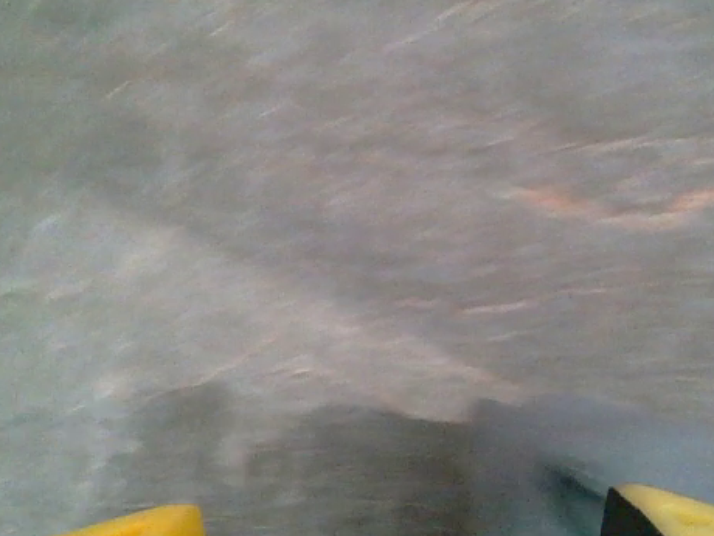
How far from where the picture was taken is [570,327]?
0.823 ft

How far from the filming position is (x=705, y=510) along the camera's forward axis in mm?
77

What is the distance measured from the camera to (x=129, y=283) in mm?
210

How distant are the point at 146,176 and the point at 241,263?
44 mm

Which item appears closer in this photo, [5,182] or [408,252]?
[5,182]

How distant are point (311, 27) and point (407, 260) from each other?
0.101m

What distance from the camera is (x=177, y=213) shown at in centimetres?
21.9

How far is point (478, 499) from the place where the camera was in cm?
22.4

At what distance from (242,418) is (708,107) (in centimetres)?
26.9

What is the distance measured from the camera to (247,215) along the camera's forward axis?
22.6 centimetres

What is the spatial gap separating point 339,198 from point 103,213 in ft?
0.273

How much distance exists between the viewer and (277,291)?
222 mm

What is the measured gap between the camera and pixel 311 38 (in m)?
0.248

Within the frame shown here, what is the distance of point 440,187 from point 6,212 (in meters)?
0.155

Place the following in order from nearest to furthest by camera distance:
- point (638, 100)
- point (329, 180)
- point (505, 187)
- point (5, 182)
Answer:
point (5, 182) → point (329, 180) → point (505, 187) → point (638, 100)

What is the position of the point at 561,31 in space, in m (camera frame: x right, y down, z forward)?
(0.096, -0.110, 0.284)

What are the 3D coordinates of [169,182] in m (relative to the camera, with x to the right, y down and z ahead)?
(-0.066, -0.030, 0.221)

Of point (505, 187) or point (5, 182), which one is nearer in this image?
point (5, 182)

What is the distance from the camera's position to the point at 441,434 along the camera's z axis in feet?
0.742

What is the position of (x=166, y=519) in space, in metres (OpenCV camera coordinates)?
(-0.026, 0.034, 0.083)

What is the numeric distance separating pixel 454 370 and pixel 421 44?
138mm

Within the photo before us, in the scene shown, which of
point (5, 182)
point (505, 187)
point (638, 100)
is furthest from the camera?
point (638, 100)

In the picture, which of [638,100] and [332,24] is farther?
[638,100]
